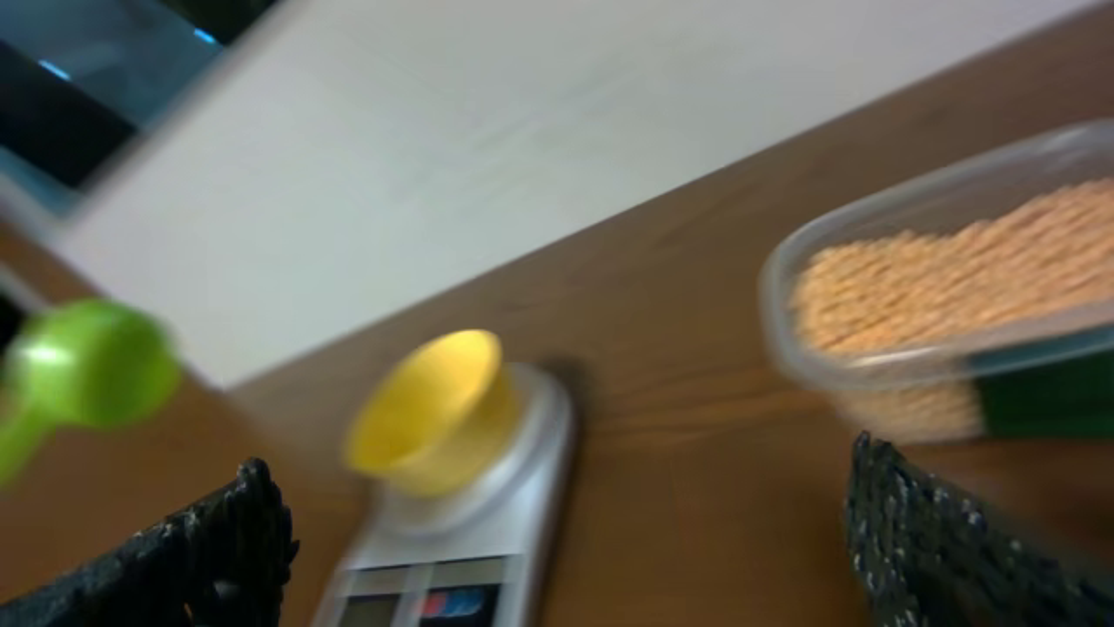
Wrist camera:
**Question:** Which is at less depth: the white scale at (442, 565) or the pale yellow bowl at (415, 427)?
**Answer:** The white scale.

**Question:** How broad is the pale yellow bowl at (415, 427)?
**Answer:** 9.8 cm.

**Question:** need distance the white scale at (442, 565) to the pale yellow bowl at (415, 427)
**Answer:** 10.4 cm.

